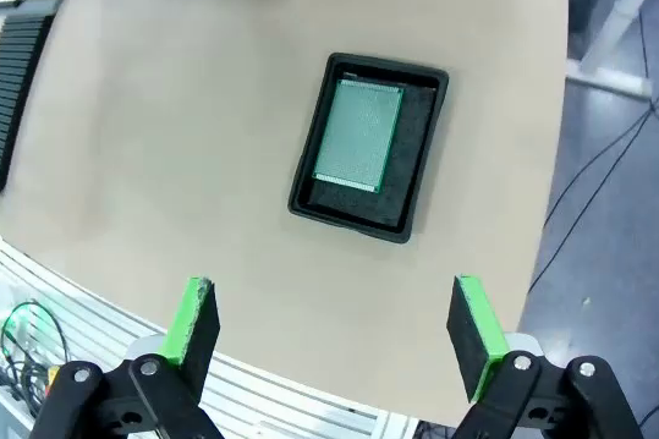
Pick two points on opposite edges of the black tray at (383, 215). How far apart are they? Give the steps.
True size ≈ 18.7 cm
Opposite edges: (347, 226), (389, 60)
Size in pixels = √((389 − 347)² + (226 − 60)²) = 171 px
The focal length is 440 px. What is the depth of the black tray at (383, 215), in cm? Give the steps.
Distance from the camera = focal length × true size / size in pixels = 440 × 18.7 / 171 = 48.1 cm
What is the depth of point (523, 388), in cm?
8.0
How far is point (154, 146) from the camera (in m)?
0.584
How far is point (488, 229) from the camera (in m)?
0.442
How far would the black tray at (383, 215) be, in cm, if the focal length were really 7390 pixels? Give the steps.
Distance from the camera = focal length × true size / size in pixels = 7390 × 18.7 / 171 = 808.1 cm
